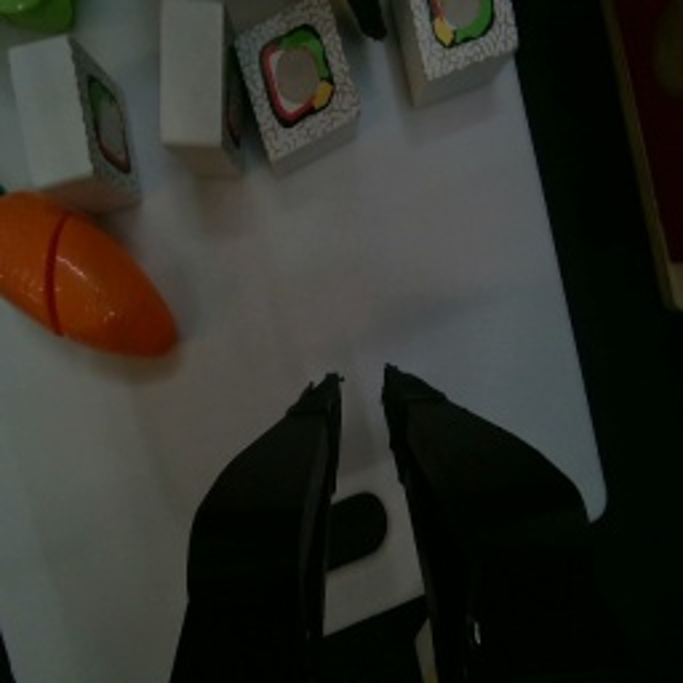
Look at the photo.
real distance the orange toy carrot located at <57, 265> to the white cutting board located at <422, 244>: 15 centimeters.
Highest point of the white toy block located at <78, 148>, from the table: 3 centimeters.
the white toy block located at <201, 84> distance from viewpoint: 15 centimeters.
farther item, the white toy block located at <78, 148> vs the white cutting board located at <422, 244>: The white cutting board.
